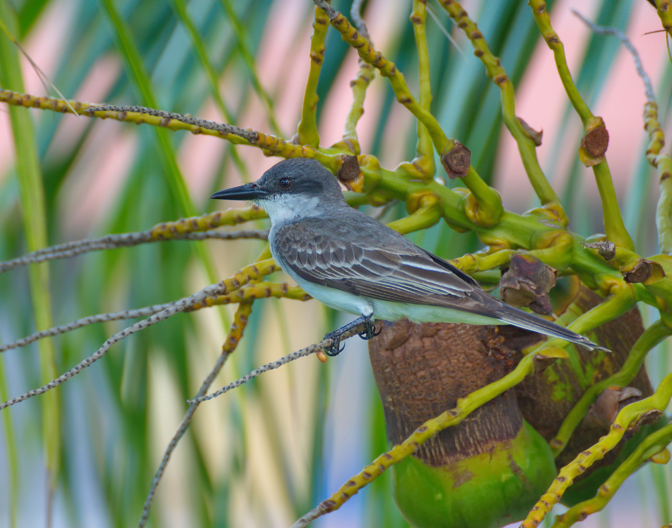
bigger one among the gray bird and the curved vine-like stem seen at (277, 364): the gray bird
the thin grey twig seen at (188, 417) length: 12 centimetres
closer to camera (the curved vine-like stem seen at (277, 364) vs the gray bird): the curved vine-like stem
